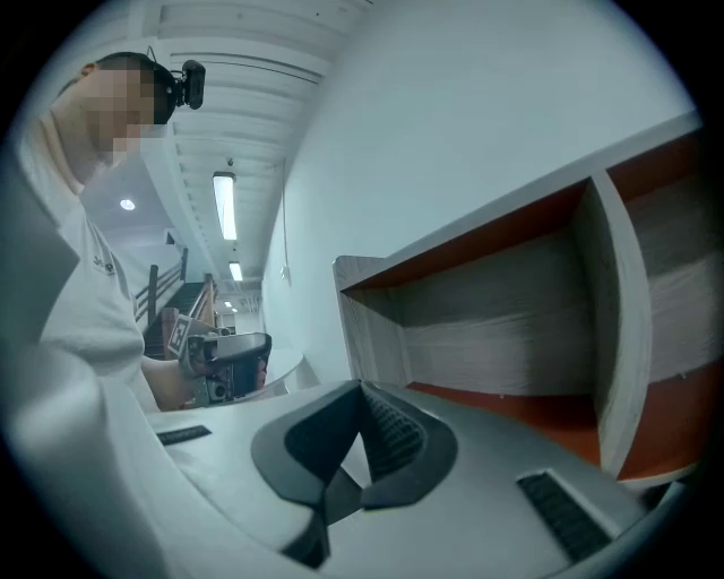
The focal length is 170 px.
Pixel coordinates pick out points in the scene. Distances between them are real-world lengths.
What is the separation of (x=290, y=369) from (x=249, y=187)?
1.985 meters

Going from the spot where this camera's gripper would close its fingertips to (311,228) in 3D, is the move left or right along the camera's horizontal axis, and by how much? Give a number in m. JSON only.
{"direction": "left", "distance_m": 0.234}

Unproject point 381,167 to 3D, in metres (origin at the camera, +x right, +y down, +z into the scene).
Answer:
(0.043, -0.288, 0.359)

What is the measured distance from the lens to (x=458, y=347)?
0.811 feet

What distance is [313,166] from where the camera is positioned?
72.2 centimetres

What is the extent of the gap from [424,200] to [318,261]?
1.696 ft

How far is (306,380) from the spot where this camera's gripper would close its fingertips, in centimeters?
111.3

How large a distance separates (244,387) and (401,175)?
18.83 inches

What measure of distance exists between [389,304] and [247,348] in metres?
0.258

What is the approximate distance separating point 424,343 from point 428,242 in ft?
0.696

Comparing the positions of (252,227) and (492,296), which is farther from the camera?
(252,227)

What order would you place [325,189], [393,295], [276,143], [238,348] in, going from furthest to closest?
[276,143]
[325,189]
[393,295]
[238,348]

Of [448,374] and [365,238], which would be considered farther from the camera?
[365,238]

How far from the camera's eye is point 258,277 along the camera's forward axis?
3.653 m

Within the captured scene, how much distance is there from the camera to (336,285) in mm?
291

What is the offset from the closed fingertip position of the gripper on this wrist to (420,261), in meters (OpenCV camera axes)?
(0.075, -0.084, 0.091)

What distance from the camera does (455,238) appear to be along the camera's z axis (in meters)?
0.137

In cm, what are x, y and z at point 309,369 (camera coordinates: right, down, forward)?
(-31.7, 47.8, 91.3)

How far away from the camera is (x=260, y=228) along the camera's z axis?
2343 mm

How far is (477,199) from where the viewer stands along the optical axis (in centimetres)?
20.8

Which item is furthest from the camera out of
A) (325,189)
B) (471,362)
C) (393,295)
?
(325,189)

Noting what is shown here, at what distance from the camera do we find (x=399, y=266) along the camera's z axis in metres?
0.204

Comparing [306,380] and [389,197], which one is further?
[306,380]

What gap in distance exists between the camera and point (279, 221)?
4.575 ft

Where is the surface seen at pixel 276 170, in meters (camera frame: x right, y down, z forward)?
(-0.914, -1.231, 1.464)

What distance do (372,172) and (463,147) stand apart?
237 mm

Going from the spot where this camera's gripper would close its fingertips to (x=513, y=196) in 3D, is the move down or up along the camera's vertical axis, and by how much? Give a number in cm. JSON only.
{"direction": "up", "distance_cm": 11.8}
